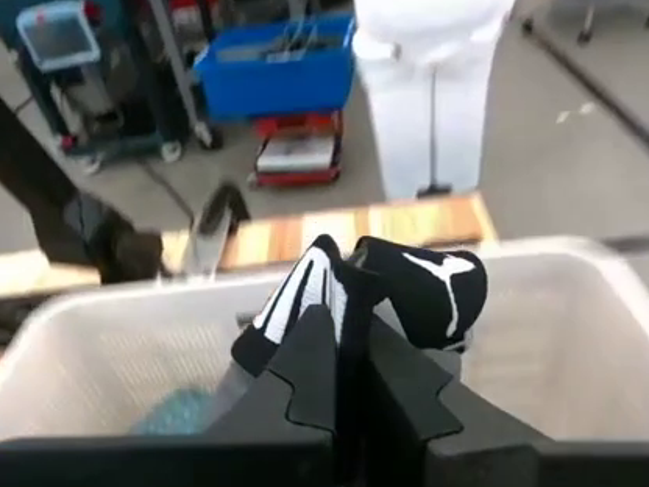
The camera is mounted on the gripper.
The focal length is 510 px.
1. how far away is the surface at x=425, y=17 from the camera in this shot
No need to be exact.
1.4 m
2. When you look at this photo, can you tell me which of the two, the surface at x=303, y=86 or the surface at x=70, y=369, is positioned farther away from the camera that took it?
the surface at x=303, y=86
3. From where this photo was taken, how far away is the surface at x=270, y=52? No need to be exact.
1.9 m
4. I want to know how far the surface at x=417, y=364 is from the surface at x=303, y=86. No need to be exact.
1.9 m
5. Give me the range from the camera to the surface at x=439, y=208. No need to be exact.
0.6 m
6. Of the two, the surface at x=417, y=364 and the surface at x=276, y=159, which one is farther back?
the surface at x=276, y=159
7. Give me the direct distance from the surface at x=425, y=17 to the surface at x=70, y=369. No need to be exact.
1.4 m
